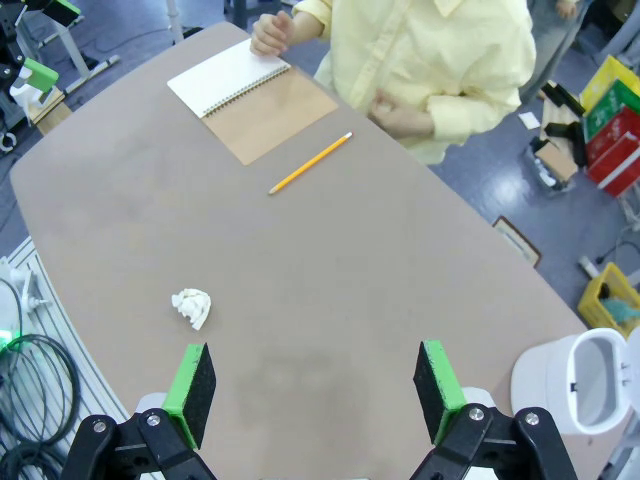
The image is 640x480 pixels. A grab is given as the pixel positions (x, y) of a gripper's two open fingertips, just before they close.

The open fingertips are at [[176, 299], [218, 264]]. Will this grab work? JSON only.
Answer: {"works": false, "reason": "finger_hits_object"}

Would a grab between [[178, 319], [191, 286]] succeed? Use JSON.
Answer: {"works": true}

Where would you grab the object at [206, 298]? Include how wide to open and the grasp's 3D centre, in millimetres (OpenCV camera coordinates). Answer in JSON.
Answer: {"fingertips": [[166, 298], [219, 314]], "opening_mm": 82, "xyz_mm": [-175, 77, 471]}

